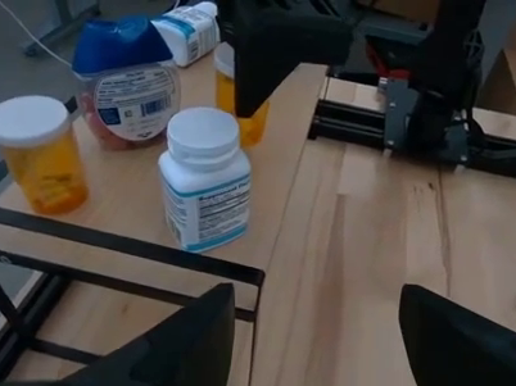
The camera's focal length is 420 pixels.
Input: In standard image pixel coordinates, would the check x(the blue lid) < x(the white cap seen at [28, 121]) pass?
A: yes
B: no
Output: B
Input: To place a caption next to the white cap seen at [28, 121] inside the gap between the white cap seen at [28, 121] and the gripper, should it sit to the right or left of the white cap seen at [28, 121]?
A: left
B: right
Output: B
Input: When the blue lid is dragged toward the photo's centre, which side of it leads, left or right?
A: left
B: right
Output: B
